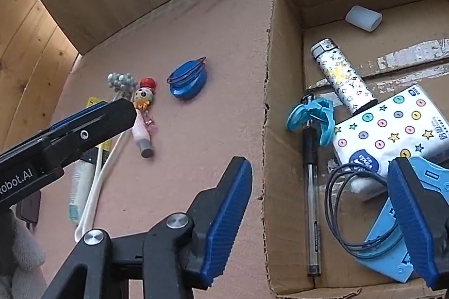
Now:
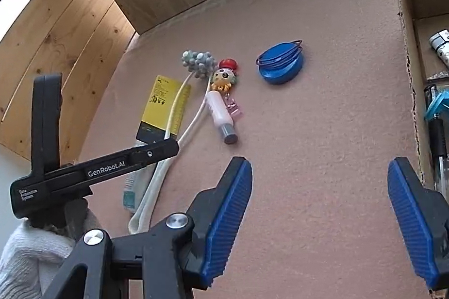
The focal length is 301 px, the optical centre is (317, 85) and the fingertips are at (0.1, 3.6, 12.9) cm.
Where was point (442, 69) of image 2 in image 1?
[321, 78]
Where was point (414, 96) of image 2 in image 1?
[267, 110]
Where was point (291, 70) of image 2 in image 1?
[195, 86]
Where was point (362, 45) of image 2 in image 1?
[256, 58]
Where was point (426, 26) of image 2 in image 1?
[313, 35]
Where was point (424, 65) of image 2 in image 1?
[305, 75]
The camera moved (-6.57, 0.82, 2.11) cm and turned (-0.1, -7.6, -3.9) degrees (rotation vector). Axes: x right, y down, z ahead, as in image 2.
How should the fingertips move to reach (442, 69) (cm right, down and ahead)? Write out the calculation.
Match in image 1: (321, 78)
Lens distortion: too large to triangulate
Estimated depth ≈ 23.5 cm
Right of the camera ≈ 10.4 cm
Down from the camera ≈ -1.3 cm
From the fingertips = (right, down, depth) − fingertips = (10.4, -1.3, 23.5) − (0.1, 3.6, 12.9) = (10.3, -4.9, 10.6) cm
Would the fingertips close on that exact spot? no
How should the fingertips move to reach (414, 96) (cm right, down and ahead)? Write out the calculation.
Match in image 1: (267, 110)
Lens distortion: small
Corrected for the turn = (267, 110) rotated by (0.1, 7.6, 3.9) degrees = (306, 107)
Parallax in x = 306 − 414 = -108 px
Pixels from centre = 306 − 317 = -11 px
Depth = (focal length × move right − pixels from centre × move ahead) / parallax = (301 × (-6.57) − (-11) × 2.11) / (-108) = (-1977.57 − (-23.21)) / (-108) = -1954.36 / (-108) = 18.1 cm
Right of the camera ≈ 6.0 cm
Down from the camera ≈ 0.7 cm
From the fingertips = (right, down, depth) − fingertips = (6.0, 0.7, 18.1) − (0.1, 3.6, 12.9) = (5.9, -2.9, 5.2) cm
Would the fingertips close on that exact spot? no
